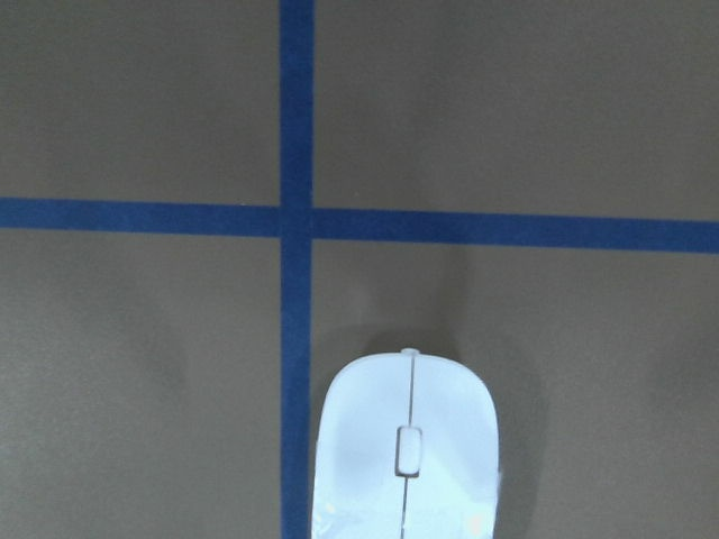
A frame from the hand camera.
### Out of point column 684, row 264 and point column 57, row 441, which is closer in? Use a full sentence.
Checking point column 684, row 264 against point column 57, row 441, the one with less depth is point column 684, row 264.

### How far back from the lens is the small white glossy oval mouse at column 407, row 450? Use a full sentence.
The small white glossy oval mouse at column 407, row 450 is at a depth of 14.6 cm.

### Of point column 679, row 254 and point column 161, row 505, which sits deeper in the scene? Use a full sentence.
Comparing how far point column 679, row 254 and point column 161, row 505 are from the camera, the farther is point column 161, row 505.

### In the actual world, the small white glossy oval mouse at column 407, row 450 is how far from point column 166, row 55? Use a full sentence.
Measured in 3D, the distance from the small white glossy oval mouse at column 407, row 450 to point column 166, row 55 is 12.9 cm.

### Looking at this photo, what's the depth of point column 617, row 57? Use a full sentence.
Point column 617, row 57 appears at a camera distance of 14.0 cm.

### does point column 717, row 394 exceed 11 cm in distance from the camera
yep

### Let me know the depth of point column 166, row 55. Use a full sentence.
The estimated depth of point column 166, row 55 from the camera is 14.5 cm.

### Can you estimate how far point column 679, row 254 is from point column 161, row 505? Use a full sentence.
Point column 679, row 254 lies at a distance from point column 161, row 505 of about 18.8 cm.

